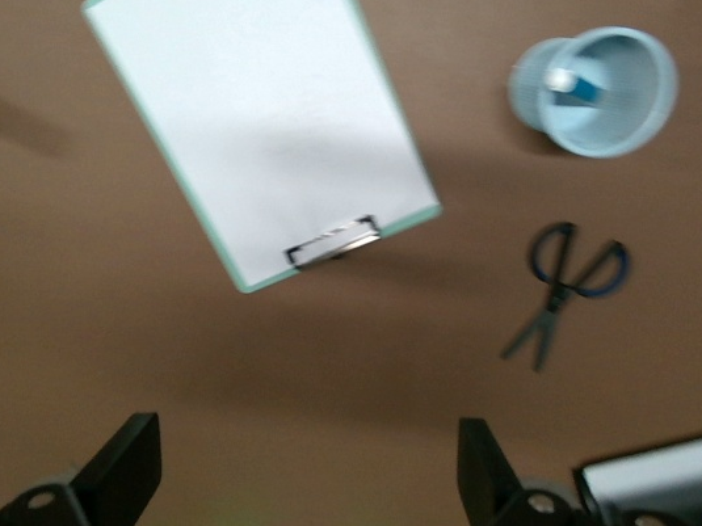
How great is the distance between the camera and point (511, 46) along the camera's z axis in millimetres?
441

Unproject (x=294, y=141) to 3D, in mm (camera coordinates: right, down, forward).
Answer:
(-53, -116, 476)

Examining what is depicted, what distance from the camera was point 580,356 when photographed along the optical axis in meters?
0.542

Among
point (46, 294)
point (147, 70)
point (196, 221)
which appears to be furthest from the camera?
point (46, 294)

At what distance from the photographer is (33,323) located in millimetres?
561

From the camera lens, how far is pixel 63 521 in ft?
0.331

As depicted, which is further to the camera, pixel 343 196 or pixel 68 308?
pixel 68 308

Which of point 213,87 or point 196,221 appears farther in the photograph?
point 196,221

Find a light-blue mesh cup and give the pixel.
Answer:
[596, 91]

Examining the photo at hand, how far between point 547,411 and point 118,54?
0.571m

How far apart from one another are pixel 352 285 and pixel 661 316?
320 millimetres

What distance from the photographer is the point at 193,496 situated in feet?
2.084

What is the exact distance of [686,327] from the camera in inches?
20.65

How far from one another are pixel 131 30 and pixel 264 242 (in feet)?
0.752

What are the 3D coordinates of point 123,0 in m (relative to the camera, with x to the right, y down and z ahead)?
(-0.203, -0.235, 0.441)

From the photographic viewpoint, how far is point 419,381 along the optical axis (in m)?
0.562

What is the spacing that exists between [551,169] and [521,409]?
26.7cm

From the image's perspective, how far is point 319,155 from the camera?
18.90 inches
